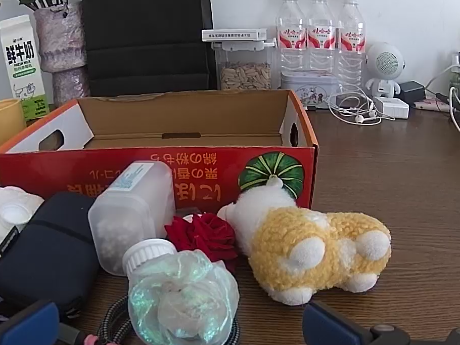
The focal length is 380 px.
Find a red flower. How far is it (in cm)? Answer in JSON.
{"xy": [207, 233], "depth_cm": 27.3}
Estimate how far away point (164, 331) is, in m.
0.194
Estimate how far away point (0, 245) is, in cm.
25.5
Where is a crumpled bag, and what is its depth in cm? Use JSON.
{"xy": [186, 305], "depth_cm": 19.1}
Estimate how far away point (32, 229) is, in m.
0.281
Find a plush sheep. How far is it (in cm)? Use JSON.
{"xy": [312, 245], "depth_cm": 21.8}
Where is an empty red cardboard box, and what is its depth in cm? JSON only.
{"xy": [202, 164], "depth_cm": 32.9}
